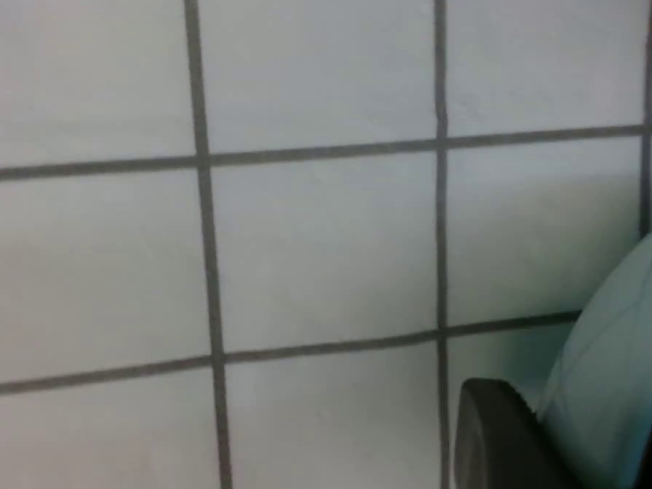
What distance separates the spot at pixel [447, 180] from the spot at pixel [112, 459] in inches? Roughly is fine. Approx. 3 inches.
I need the actual distance from the spot at pixel [419, 63] to the spot at pixel [206, 476], not the on-screen one. Use inches. Roughly is fine. Approx. 3 inches.
How far is the spot at pixel [40, 377] from the spot at pixel [577, 82] in inches? Roughly is fine. Approx. 4 inches.
